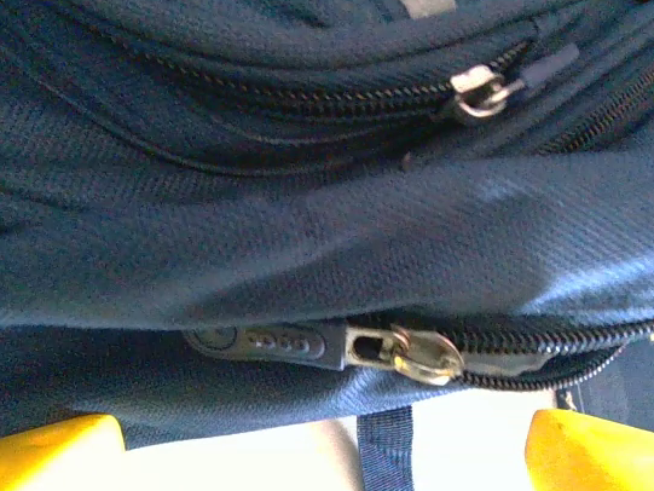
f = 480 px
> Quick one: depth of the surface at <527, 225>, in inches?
3.0
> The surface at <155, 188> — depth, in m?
0.086
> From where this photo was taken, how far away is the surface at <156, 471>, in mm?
166
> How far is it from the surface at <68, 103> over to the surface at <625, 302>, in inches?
4.1
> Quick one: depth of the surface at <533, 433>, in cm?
9.2
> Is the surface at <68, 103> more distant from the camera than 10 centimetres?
no
